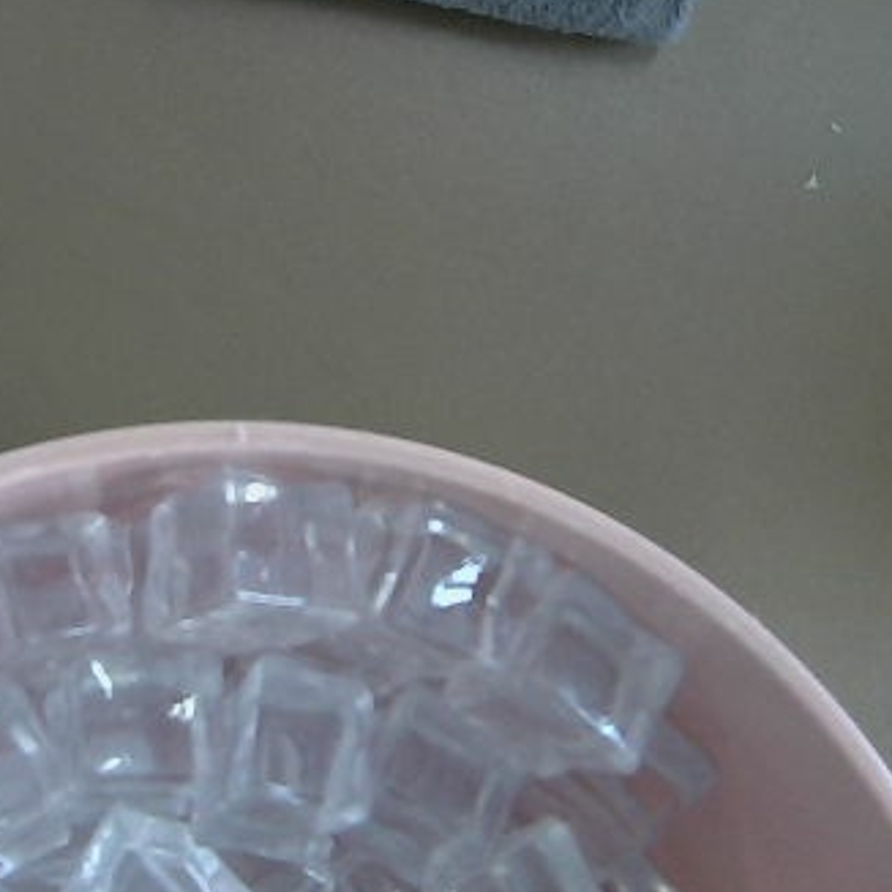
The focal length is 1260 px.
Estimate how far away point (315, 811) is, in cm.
18.9
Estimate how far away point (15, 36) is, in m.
0.256
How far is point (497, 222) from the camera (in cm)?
26.2
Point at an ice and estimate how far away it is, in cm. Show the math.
Location: (293, 786)
Endpoints: (225, 742), (370, 790)
Size in the image = √((370 − 225)² + (790 − 742)²) = 153 px
True size ≈ 2.3 cm
Distance = focal length × true size / size in the image = 1260 × 2.3 / 153 = 18.9 cm
